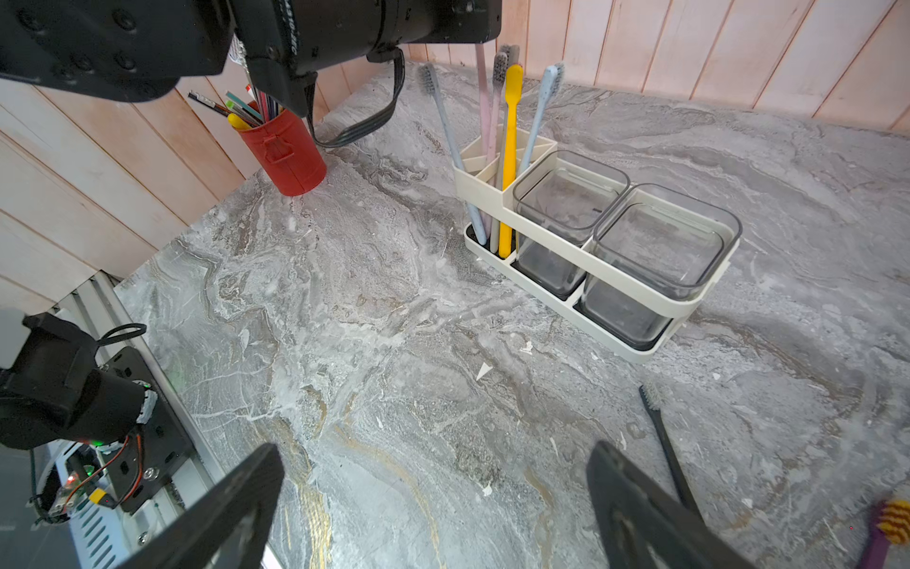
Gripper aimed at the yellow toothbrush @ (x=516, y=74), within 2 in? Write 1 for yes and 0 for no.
0
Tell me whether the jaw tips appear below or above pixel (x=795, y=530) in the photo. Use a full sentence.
The jaw tips appear above pixel (x=795, y=530) in the photo.
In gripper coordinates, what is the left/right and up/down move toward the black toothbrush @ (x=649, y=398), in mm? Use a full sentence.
To center the black toothbrush @ (x=649, y=398) on the tool axis, the gripper moves 179 mm right and 115 mm down.
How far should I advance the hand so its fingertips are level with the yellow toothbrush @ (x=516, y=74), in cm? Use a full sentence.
The fingertips would come level with the yellow toothbrush @ (x=516, y=74) after a forward move of 22.7 cm.
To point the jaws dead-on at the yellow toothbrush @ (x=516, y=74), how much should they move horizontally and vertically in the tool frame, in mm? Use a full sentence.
Aligning the claw with the yellow toothbrush @ (x=516, y=74) in gripper coordinates takes 60 mm right and 112 mm up.
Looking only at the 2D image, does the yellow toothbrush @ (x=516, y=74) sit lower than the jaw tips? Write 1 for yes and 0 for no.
0.
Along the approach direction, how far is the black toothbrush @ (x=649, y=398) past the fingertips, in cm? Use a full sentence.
In the pointing direction, the distance still to close between the jaws and the black toothbrush @ (x=649, y=398) is 13.8 cm.
